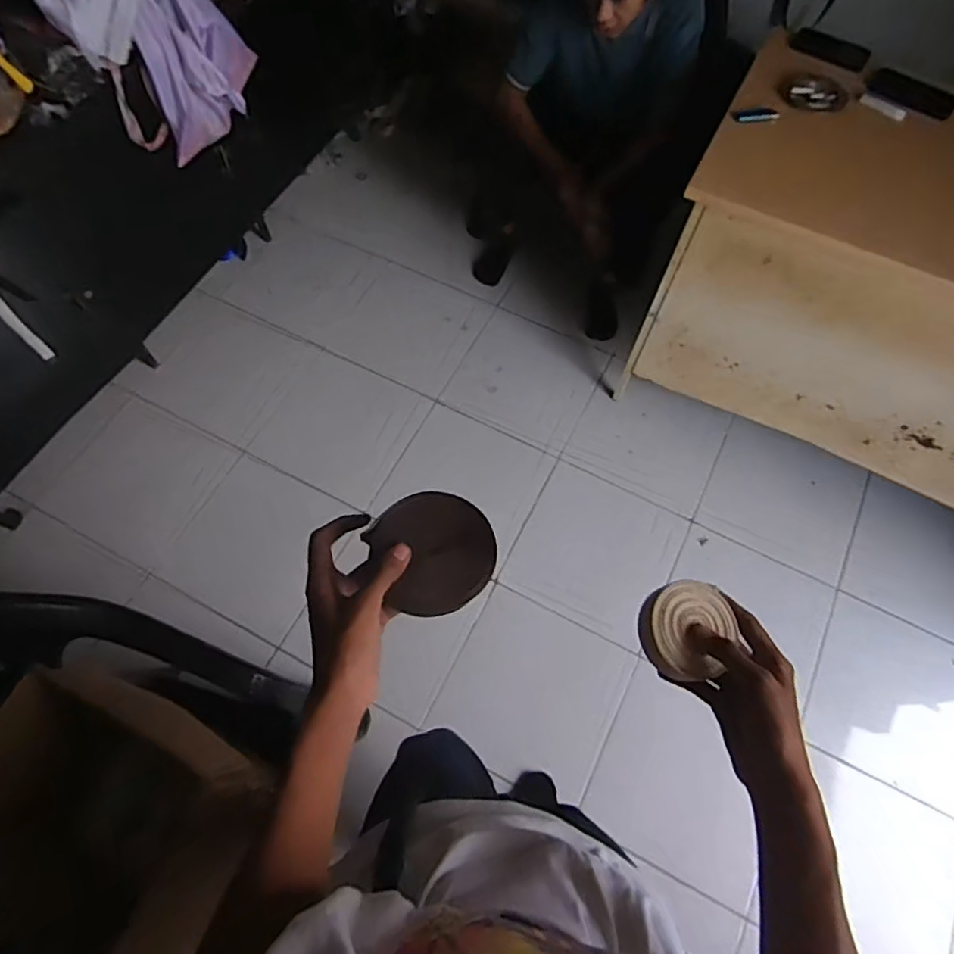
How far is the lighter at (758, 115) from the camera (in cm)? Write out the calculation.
Edge pixels: (732, 118), (779, 113)
True size ≈ 9.5 cm
Apparent size = √((779 - 732)² + (118 - 113)²) = 47 px
Focal length ≈ 600 px
Depth = focal length · true size / apparent size = 600 · 9.5 / 47 = 121.3 cm
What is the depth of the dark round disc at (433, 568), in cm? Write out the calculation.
Edge pixels: (359, 568), (495, 568)
True size ≈ 10.8 cm
Apparent size = 495 - 359 = 136 px
Depth = focal length · true size / apparent size = 600 · 10.8 / 136 = 47.6 cm
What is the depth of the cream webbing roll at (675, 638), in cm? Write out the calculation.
Edge pixels: (639, 643), (747, 643)
True size ≈ 8.9 cm
Apparent size = 747 - 639 = 108 px
Depth = focal length · true size / apparent size = 600 · 8.9 / 108 = 49.4 cm
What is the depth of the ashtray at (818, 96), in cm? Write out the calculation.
Edge pixels: (779, 89), (848, 99)
True size ≈ 14.2 cm
Apparent size = √((848 - 779)² + (99 - 89)²) = 70 px
Depth = focal length · true size / apparent size = 600 · 14.2 / 70 = 121.7 cm
